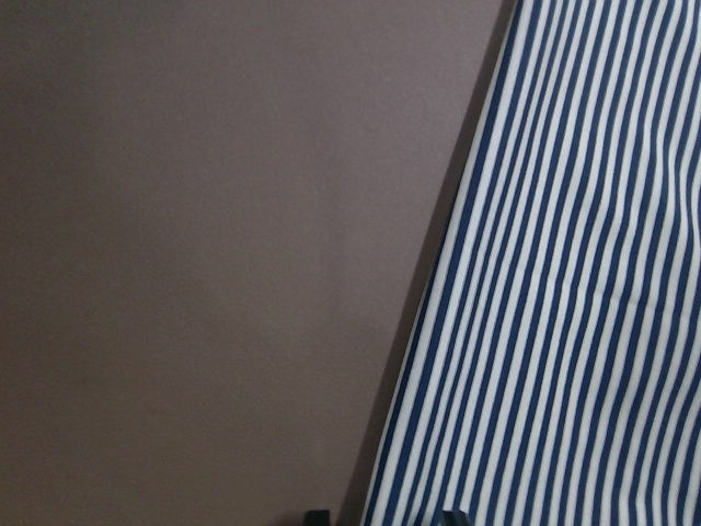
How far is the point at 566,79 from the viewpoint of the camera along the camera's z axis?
0.615 feet

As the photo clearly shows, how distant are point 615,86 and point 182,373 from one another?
18.5 cm

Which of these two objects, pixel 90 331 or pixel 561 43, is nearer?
pixel 90 331

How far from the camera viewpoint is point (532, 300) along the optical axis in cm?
17.9

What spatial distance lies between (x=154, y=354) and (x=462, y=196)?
0.366 feet

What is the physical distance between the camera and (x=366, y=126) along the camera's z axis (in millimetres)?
168

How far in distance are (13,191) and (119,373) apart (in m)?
0.059

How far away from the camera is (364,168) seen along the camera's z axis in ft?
0.550

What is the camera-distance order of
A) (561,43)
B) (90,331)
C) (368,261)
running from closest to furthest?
(90,331) → (368,261) → (561,43)

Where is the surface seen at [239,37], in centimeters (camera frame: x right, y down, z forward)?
(-3.5, -7.2, 16.0)

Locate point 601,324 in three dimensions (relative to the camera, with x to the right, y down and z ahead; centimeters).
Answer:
(9.1, 2.1, 18.5)

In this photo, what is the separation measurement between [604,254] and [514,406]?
65 millimetres

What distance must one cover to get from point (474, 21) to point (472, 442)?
0.477 feet

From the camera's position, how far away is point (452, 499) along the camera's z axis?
0.554 ft

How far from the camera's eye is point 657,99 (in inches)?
7.76

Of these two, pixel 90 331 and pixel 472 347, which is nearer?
pixel 90 331

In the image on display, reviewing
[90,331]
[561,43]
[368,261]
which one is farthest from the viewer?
[561,43]

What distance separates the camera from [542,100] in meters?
0.185

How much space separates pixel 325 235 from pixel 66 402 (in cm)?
9.0

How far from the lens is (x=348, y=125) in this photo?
167 millimetres

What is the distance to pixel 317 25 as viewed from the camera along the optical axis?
0.166 metres

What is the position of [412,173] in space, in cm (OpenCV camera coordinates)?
(2.1, -3.1, 17.2)

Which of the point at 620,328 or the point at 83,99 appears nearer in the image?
the point at 83,99
